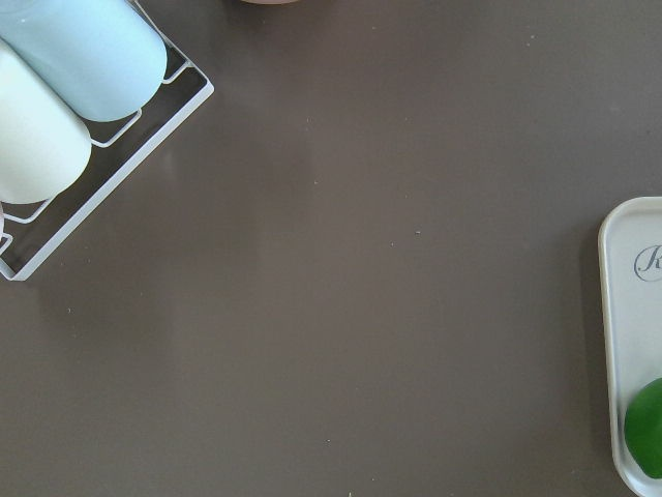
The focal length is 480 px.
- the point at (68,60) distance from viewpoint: 0.268 meters
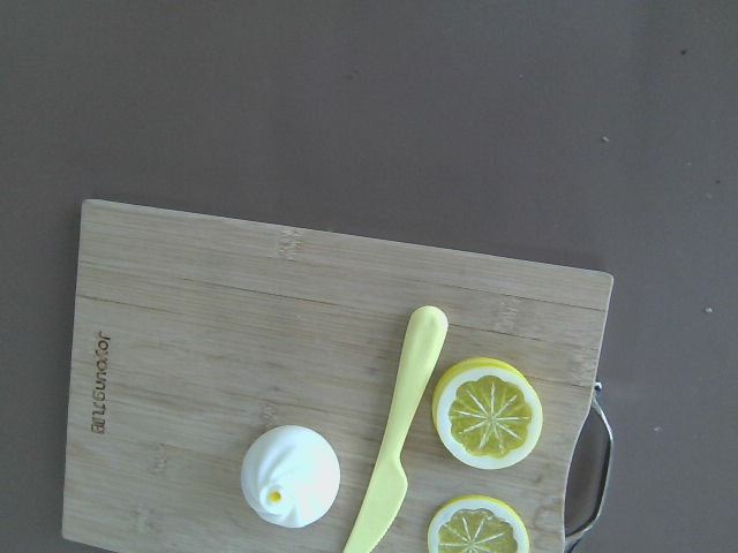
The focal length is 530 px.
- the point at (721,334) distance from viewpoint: 0.303 meters
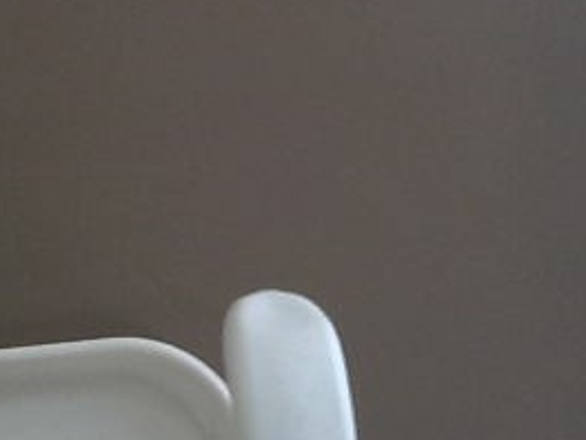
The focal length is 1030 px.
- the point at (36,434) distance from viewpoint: 0.260 meters
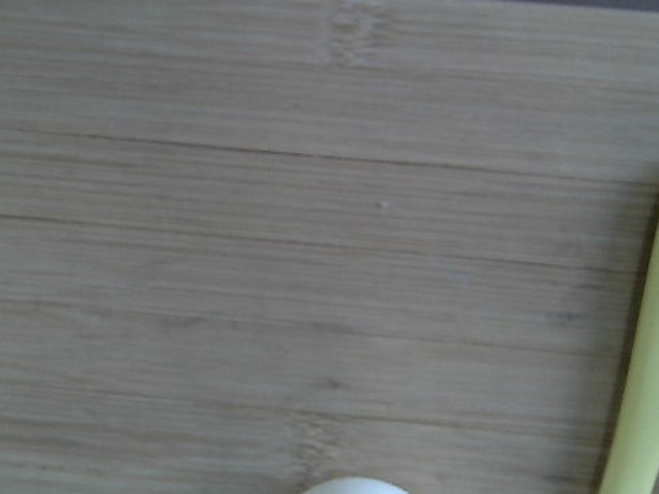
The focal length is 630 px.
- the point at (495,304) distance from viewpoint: 0.167 meters
